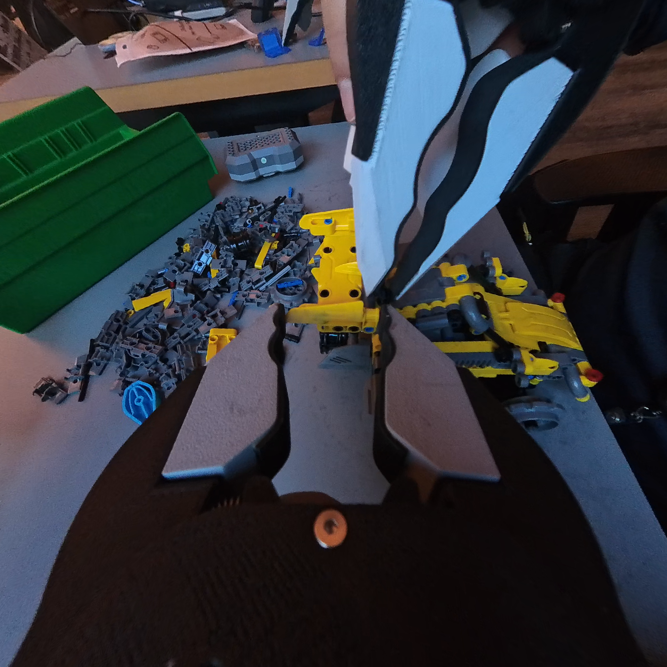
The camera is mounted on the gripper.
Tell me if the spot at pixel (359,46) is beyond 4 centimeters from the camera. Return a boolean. true
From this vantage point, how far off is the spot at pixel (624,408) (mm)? 239 millimeters
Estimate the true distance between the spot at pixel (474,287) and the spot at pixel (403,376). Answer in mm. 131 millimeters
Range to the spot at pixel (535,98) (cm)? 9.7 centimeters
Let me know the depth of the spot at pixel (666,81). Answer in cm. 175.9 centimeters
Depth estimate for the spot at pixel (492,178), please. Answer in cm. 11.1 centimeters
